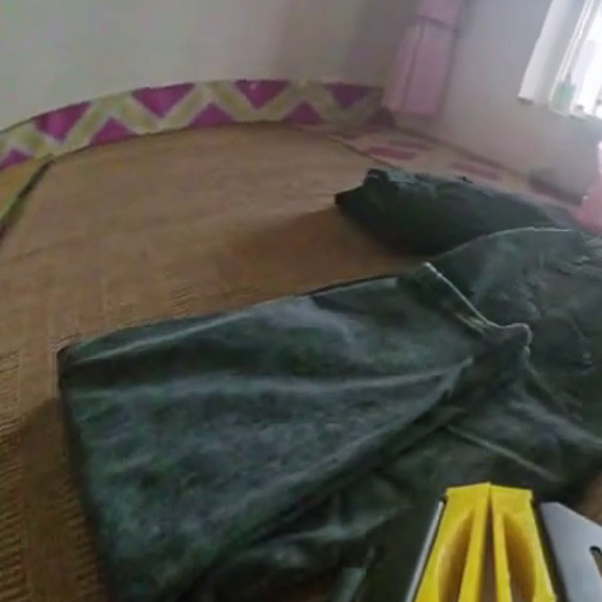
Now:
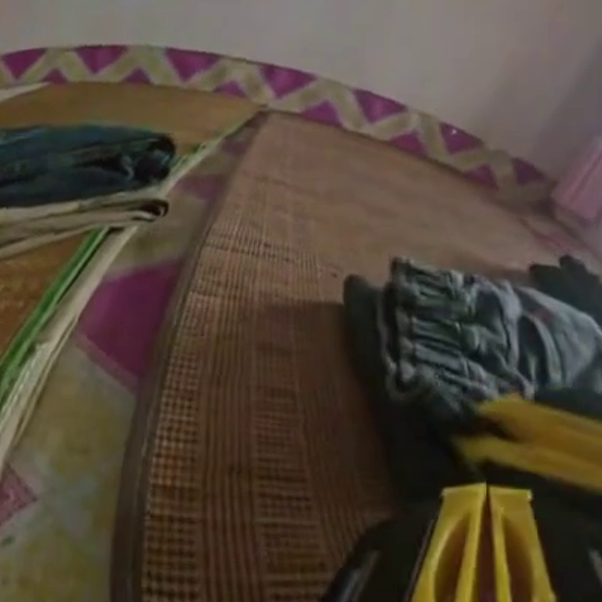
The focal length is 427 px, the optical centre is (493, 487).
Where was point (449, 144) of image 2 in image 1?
[254, 100]
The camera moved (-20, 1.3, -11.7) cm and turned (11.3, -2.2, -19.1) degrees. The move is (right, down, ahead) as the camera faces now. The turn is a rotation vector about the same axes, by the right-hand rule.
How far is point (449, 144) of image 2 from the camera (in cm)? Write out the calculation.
In image 1: (254, 100)
Lens distortion: too large to triangulate
Estimated depth ≈ 163.7 cm
